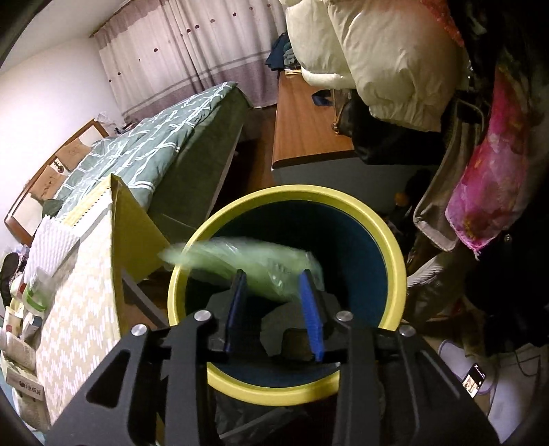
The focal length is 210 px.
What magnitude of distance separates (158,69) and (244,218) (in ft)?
10.792

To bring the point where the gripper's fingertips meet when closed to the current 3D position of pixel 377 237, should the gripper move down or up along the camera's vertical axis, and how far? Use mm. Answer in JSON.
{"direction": "up", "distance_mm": 23}

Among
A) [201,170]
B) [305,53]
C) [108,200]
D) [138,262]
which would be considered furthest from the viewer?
[201,170]

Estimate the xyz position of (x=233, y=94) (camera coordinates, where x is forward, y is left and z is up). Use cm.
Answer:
(164.5, 35.2, 119.0)

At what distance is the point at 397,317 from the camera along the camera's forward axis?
132 millimetres

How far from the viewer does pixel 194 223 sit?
2.957 feet

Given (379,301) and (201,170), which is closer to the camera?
(379,301)

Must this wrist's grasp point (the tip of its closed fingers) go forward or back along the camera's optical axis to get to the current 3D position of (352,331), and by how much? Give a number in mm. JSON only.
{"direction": "back", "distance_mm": 62}

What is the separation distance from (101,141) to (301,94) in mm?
2522

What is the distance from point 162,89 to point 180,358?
11.305 ft

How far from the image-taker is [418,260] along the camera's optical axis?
387 mm

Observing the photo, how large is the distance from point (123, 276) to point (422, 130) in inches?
19.31

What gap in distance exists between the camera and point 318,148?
1.780ft

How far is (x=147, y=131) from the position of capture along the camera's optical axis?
136.4 centimetres

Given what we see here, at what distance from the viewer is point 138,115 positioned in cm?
257.8

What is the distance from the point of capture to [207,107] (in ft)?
4.141

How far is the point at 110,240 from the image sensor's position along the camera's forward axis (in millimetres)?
213

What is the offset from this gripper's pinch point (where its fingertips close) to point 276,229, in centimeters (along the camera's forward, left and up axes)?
(16.0, -0.4, 3.0)

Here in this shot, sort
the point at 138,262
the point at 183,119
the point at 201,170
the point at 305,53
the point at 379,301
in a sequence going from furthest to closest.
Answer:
the point at 183,119 > the point at 201,170 > the point at 138,262 > the point at 305,53 > the point at 379,301

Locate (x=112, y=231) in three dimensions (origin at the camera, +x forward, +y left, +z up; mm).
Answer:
(226, 218, -10)

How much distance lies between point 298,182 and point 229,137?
3.377ft

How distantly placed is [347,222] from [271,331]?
253mm

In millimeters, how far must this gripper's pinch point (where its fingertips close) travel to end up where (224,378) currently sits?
99

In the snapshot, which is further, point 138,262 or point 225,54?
point 225,54

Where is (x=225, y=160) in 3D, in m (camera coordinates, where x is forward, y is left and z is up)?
(1.301, 0.300, 0.411)

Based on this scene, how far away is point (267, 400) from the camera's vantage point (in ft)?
0.381

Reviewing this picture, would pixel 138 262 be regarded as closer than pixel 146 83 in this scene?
Yes
